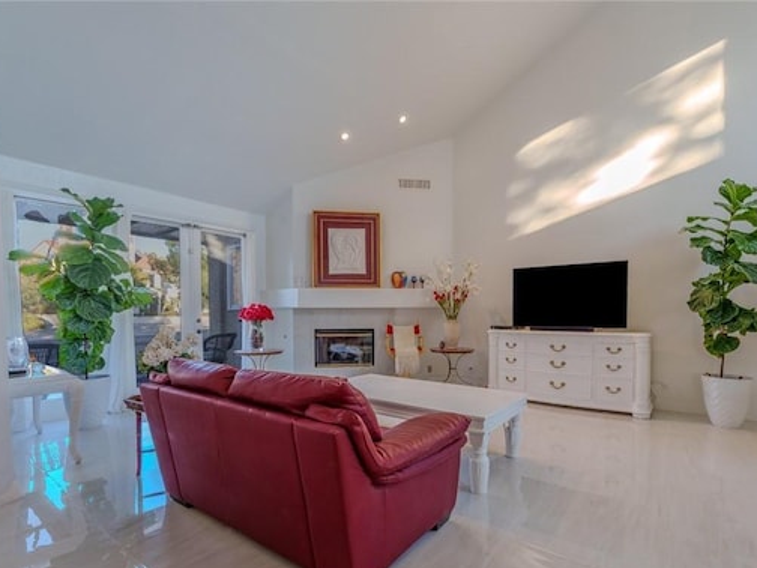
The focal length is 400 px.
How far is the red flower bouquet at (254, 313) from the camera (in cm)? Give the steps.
Opposite edges: (238, 313), (274, 313)
Physical size: about 40.8 cm
Apparent size = 274 - 238 = 36 px
Depth = focal length * physical size / apparent size = 400 * 40.8 / 36 = 453.3 cm
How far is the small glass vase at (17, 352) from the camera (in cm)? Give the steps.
Opposite edges: (17, 336), (19, 372)
Physical size: about 26.1 cm
Apparent size = sqrt((19 - 17)^2 + (372 - 336)^2) = 36 px
Depth = focal length * physical size / apparent size = 400 * 26.1 / 36 = 290.0 cm
